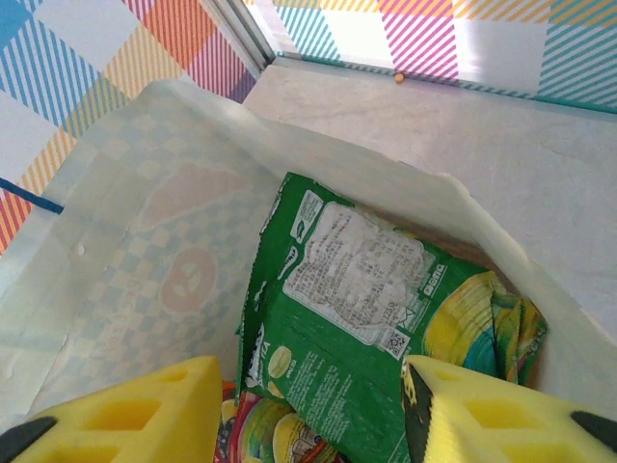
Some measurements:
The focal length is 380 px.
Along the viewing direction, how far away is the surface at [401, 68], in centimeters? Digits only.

49.0

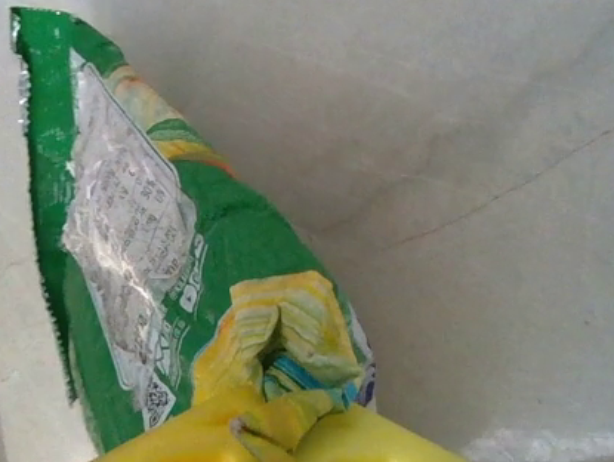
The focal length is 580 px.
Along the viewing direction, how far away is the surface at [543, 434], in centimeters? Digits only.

14.0

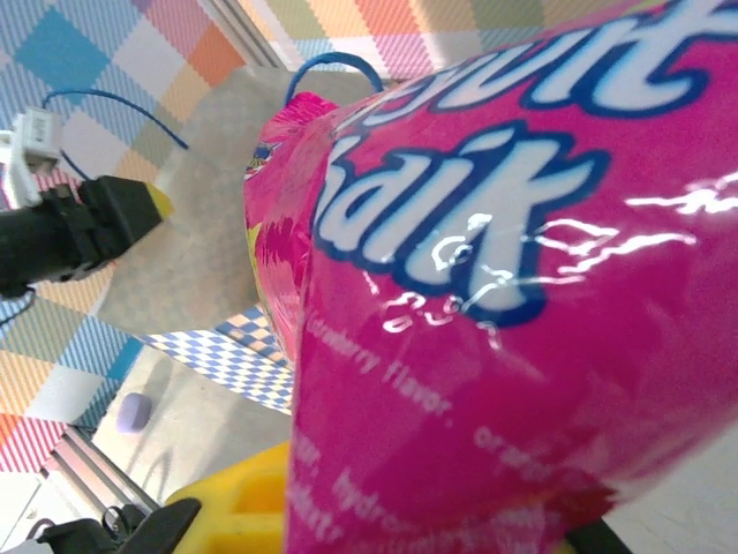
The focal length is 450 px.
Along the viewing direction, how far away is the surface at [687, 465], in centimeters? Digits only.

37.7

